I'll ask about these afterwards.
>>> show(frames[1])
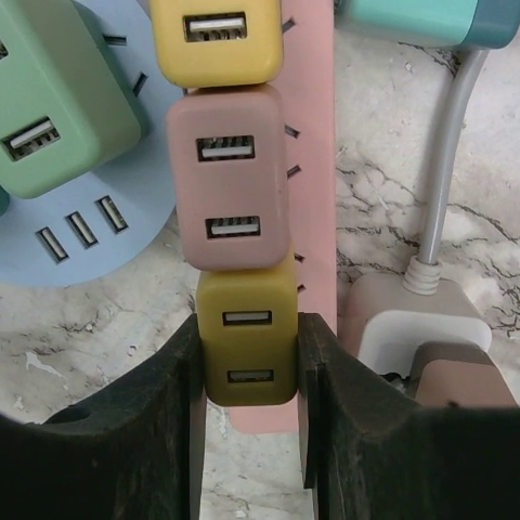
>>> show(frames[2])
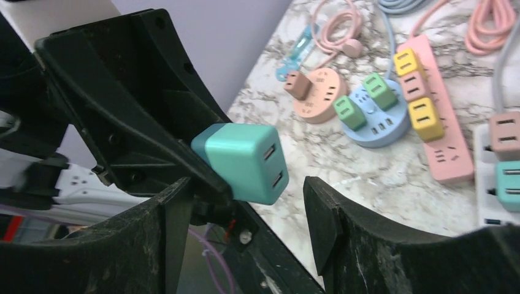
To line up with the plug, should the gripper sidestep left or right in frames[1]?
Left.
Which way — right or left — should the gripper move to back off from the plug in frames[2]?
Left.
